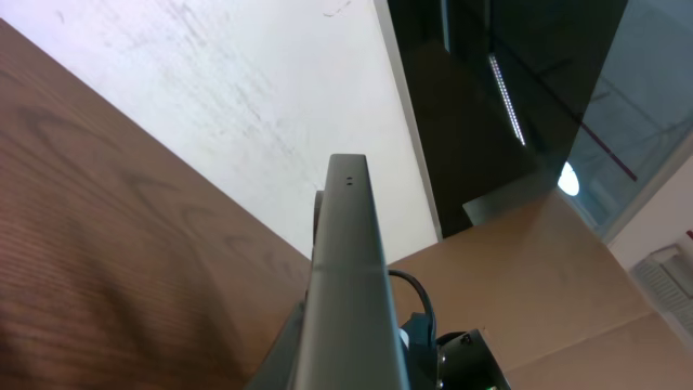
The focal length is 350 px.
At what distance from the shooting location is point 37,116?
32.8cm

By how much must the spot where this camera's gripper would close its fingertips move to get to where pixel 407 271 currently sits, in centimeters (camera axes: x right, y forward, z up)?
(19.1, 104.8, -21.3)

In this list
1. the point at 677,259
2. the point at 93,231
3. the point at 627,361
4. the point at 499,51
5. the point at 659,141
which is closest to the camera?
the point at 93,231

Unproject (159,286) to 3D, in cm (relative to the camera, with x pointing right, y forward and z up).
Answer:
(-20.9, 38.6, -10.1)

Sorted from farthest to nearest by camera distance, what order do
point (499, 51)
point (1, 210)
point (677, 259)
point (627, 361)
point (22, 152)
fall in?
1. point (677, 259)
2. point (627, 361)
3. point (499, 51)
4. point (22, 152)
5. point (1, 210)

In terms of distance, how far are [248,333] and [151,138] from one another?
0.314 meters

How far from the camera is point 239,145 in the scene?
0.573 meters

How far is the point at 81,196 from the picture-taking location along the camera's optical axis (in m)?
0.337

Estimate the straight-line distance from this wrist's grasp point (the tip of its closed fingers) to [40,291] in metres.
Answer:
0.290

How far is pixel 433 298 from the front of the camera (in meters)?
1.068

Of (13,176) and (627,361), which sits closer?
(13,176)

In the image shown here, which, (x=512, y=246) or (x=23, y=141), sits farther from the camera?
(x=512, y=246)

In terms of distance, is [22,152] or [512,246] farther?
[512,246]

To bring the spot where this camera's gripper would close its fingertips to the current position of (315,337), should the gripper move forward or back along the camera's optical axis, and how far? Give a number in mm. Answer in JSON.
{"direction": "back", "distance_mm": 30}

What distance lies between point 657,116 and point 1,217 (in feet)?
7.964

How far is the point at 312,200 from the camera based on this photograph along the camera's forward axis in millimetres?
759

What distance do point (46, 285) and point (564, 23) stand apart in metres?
0.785

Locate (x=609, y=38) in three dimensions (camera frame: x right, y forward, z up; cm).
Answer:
(50.4, 67.4, 30.4)

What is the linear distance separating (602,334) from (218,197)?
97.2 centimetres

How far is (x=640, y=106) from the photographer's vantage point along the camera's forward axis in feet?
6.075

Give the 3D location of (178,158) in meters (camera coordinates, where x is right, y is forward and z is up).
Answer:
(-0.265, 0.543, 0.057)

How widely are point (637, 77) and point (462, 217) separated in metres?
1.464

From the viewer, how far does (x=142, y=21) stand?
0.378 metres

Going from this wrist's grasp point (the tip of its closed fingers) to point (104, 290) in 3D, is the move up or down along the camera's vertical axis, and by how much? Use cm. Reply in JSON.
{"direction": "down", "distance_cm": 5.3}

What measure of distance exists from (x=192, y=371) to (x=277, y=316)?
10.44 inches

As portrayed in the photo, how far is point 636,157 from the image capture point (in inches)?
83.46

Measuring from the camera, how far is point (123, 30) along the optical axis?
380 mm
